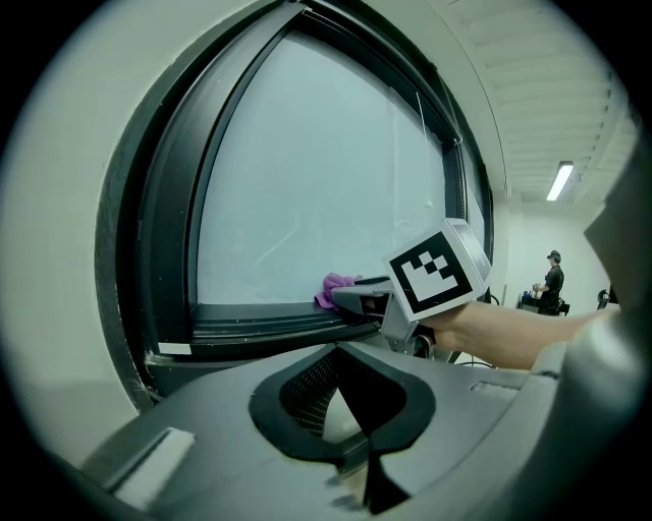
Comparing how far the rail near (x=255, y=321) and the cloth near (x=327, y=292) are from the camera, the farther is the cloth.
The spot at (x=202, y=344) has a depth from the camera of 11.9 centimetres.
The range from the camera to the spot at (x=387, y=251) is 37.7 centimetres.
